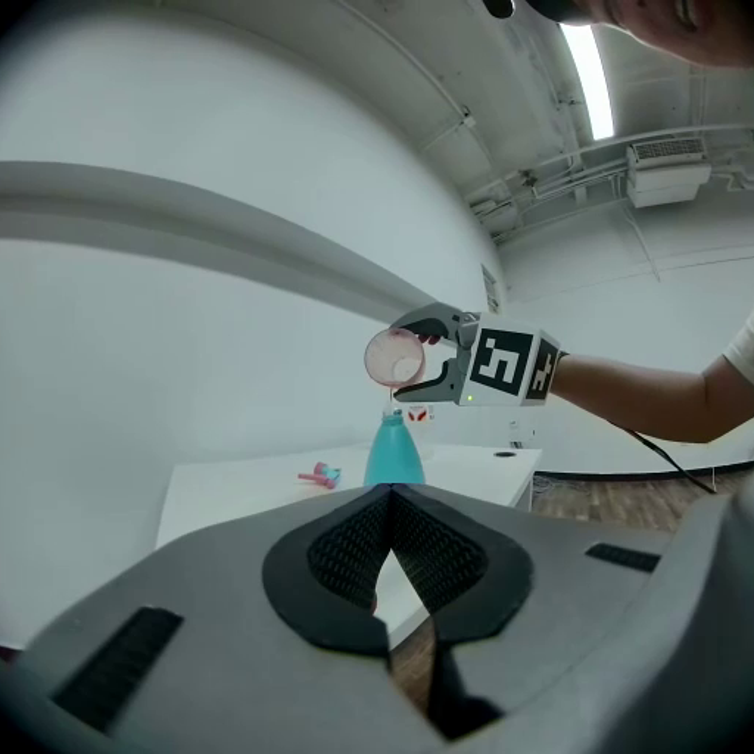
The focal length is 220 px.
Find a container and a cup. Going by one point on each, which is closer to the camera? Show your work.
Container: pixel (390, 451), depth ≈ 23.5 cm
Cup: pixel (393, 358), depth ≈ 29.3 cm
Comparison: 23.5 < 29.3
Answer: container
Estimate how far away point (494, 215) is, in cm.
211.9
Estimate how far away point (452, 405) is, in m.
1.486
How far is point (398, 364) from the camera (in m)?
0.290
